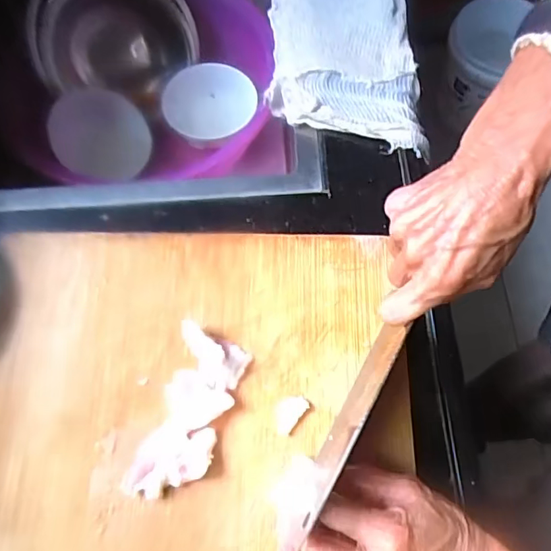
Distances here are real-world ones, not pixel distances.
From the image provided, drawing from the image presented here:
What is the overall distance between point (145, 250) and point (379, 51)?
31.5 centimetres

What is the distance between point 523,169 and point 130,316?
300mm

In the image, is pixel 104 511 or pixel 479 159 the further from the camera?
pixel 104 511

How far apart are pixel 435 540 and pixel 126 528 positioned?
20.6 centimetres

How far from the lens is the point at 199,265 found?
1.381 feet

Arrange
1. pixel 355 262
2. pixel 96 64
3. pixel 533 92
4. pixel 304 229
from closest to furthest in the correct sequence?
pixel 533 92 < pixel 355 262 < pixel 304 229 < pixel 96 64

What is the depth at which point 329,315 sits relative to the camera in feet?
1.30

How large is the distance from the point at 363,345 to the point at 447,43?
1335 millimetres

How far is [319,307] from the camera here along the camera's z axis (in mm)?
400

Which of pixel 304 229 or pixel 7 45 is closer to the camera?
pixel 304 229

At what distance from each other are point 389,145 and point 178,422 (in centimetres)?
31.0

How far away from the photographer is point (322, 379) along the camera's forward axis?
37.9 cm

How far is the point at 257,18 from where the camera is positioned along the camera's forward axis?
67.0 centimetres

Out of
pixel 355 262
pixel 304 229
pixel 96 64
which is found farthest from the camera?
pixel 96 64

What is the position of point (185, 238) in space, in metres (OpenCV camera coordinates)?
(-0.073, -0.030, 0.427)

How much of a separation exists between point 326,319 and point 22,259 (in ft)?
0.83

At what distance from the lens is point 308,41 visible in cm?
53.8

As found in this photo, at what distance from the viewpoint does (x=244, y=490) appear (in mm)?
357

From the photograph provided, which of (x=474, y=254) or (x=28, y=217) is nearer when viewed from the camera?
(x=474, y=254)

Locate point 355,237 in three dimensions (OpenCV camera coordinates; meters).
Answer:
(0.068, -0.031, 0.419)

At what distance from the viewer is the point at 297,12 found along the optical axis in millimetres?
559

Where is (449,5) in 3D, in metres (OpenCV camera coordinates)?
(0.473, -0.730, 1.349)

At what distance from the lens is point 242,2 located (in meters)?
0.70
